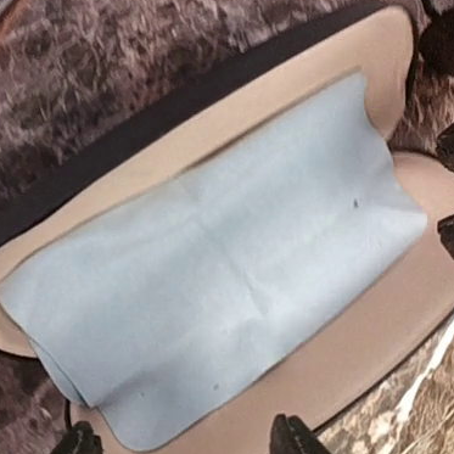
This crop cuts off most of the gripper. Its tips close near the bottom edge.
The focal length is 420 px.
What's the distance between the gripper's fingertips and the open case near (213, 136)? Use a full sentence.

The distance separating the open case near (213, 136) from the fingertips is 3.1 in.

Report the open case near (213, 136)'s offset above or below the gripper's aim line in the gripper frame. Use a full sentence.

The up/down offset of the open case near (213, 136) from the tool axis, in the tool frame, is 2.4 in up.

